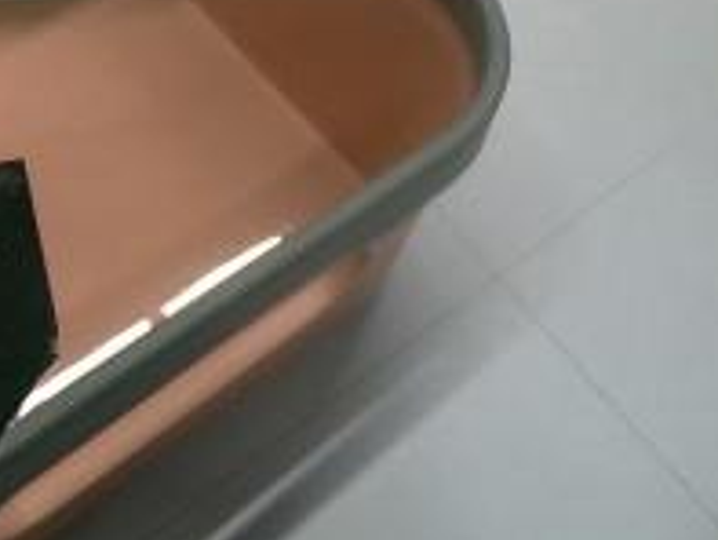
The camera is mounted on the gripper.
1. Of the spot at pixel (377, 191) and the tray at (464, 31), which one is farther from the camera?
the tray at (464, 31)
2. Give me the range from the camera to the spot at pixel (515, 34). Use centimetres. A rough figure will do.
28 cm
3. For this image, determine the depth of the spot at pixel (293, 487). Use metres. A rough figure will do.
0.20 m
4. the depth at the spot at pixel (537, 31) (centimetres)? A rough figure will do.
28 cm
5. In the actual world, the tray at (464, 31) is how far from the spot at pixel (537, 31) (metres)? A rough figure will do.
0.12 m
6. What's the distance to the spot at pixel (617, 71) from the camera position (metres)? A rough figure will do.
0.28 m
